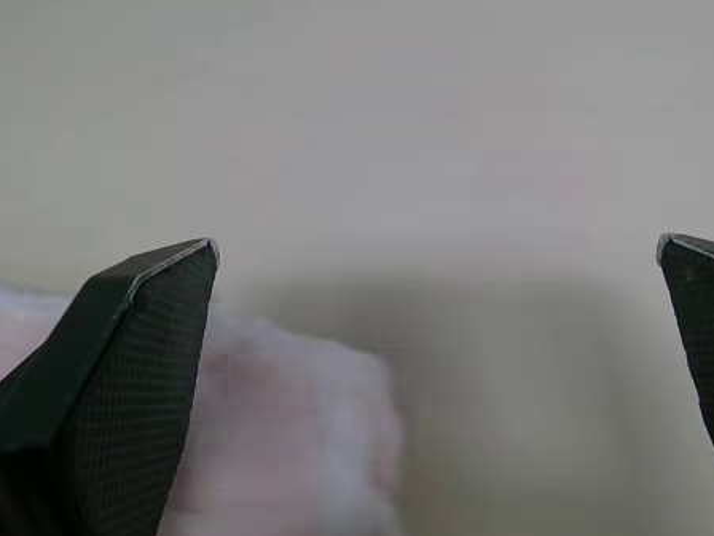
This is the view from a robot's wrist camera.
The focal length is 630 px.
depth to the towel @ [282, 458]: 10.7 cm
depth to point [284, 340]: 12.6 cm
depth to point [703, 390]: 8.7 cm
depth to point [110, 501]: 6.7 cm
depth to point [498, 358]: 12.5 cm
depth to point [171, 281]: 8.4 cm
